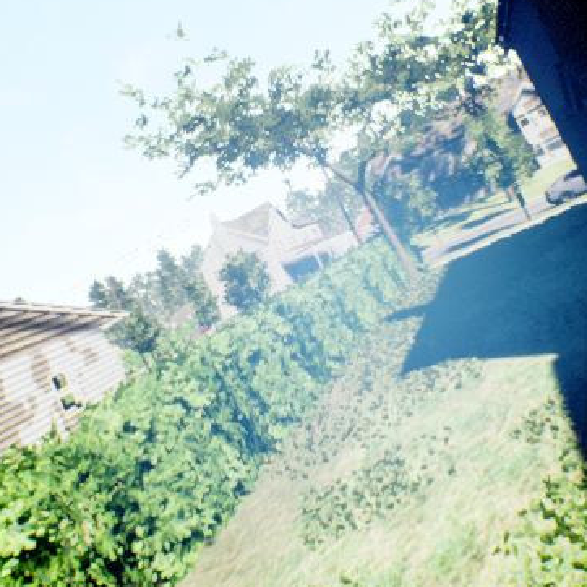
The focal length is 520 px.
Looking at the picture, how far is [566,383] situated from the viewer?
6746 millimetres

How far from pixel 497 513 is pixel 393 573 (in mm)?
1112

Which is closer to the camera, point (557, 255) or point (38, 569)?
point (38, 569)

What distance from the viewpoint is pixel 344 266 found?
1807 centimetres

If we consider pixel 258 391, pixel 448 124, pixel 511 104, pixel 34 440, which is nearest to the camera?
pixel 258 391

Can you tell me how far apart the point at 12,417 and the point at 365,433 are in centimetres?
1233

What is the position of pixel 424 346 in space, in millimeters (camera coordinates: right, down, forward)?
(2837, 1079, 11602)

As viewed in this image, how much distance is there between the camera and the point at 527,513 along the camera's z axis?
16.2ft

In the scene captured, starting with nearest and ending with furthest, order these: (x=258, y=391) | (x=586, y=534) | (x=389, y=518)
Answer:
(x=586, y=534) < (x=389, y=518) < (x=258, y=391)

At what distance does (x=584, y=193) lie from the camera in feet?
98.1

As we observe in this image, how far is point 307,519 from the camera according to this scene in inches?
270

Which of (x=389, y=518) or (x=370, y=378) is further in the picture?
(x=370, y=378)

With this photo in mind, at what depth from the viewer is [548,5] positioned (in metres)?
8.57

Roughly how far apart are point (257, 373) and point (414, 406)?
3.08m

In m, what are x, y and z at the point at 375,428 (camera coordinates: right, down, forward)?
(1.29, 2.09, 8.59)

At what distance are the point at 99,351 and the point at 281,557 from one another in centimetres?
1547

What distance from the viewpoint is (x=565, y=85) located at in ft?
32.1

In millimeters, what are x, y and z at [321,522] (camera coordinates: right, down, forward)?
(329, 2676, 6536)

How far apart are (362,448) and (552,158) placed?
5381 cm

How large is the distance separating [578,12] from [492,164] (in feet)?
73.7

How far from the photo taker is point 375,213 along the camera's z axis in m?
24.8

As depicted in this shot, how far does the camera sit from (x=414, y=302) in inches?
705

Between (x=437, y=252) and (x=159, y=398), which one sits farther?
(x=437, y=252)
